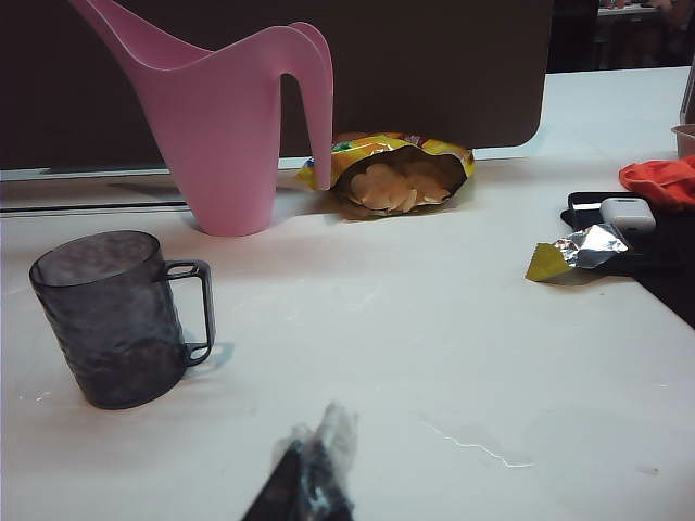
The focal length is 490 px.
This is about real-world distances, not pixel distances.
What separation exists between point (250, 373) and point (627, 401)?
0.247m

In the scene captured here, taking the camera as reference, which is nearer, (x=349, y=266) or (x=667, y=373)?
(x=667, y=373)

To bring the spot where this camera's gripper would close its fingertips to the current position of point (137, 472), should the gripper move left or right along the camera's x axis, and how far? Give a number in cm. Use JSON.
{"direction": "left", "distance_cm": 11.5}

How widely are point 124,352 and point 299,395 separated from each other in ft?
0.376

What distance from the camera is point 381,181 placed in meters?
0.604

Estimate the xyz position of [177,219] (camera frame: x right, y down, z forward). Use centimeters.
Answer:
(-22.2, -4.9, 62.2)

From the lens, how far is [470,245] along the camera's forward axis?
19.88 inches

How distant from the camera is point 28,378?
367 mm

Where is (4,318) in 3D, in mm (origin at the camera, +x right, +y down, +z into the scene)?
(-311, 53, 442)

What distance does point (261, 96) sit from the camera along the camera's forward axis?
0.486 m

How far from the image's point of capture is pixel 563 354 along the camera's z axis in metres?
0.349

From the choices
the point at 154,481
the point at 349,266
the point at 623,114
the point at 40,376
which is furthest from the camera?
the point at 623,114

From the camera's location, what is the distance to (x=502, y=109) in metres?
0.699

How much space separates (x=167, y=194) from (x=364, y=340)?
1.479 ft

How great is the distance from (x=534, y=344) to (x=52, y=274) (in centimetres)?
33.5

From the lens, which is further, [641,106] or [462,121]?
[641,106]

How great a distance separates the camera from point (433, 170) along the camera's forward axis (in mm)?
601

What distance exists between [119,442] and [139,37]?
421 millimetres

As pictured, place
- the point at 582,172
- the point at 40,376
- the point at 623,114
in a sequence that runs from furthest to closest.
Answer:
1. the point at 623,114
2. the point at 582,172
3. the point at 40,376

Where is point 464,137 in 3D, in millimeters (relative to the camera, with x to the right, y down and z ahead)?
(161, -177, 721)

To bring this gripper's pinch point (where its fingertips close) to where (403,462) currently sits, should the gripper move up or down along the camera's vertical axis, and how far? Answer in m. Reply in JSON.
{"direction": "down", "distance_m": 0.078}

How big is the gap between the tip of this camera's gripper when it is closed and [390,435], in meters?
0.213

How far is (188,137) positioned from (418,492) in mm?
394

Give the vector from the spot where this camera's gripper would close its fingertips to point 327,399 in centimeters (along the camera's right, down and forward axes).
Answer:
(-0.8, 5.6, 22.9)

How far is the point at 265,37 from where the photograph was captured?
45.1 cm

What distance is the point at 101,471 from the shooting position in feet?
0.943

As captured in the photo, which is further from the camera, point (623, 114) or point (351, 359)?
point (623, 114)
